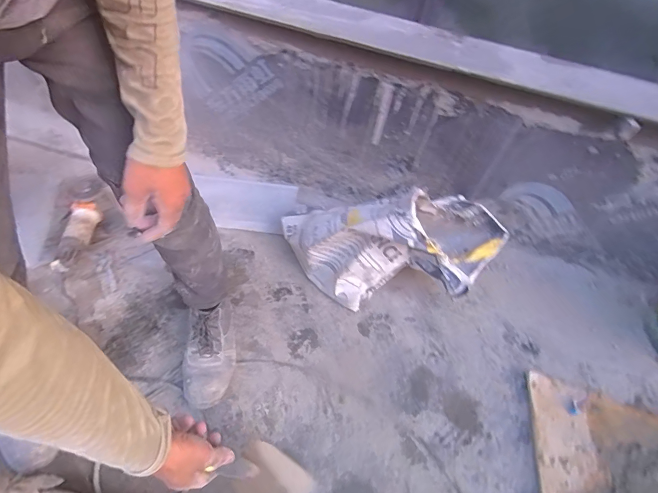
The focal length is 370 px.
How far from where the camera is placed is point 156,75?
0.40 metres

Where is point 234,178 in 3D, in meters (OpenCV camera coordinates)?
(-0.319, -0.232, 1.266)

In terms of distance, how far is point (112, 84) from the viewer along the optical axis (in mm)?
456

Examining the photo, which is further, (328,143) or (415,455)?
(328,143)

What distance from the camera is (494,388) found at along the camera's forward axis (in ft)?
3.21

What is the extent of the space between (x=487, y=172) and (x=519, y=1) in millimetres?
549

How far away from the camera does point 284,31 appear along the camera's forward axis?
900mm

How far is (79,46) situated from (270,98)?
24.27 inches

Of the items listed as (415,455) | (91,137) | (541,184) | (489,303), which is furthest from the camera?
(489,303)

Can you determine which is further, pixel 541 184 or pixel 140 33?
pixel 541 184

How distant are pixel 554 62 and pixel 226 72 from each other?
0.81 m

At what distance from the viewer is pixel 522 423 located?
0.93m

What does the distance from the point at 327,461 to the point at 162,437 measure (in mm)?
505

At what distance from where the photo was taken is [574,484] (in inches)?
33.17

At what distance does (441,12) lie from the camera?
1.22 m

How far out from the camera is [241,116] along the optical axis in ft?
3.59

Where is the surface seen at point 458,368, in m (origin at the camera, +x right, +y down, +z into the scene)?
(0.345, 0.327, 0.998)

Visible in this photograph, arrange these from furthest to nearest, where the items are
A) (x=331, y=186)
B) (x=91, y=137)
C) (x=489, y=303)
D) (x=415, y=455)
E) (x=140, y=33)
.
(x=331, y=186), (x=489, y=303), (x=415, y=455), (x=91, y=137), (x=140, y=33)

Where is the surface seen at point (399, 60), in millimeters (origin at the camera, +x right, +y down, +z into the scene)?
(166, -440, 881)

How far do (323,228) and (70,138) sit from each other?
988mm

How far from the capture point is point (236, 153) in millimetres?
1196

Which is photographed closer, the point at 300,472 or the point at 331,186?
the point at 300,472

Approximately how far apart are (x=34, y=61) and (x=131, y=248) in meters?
0.74
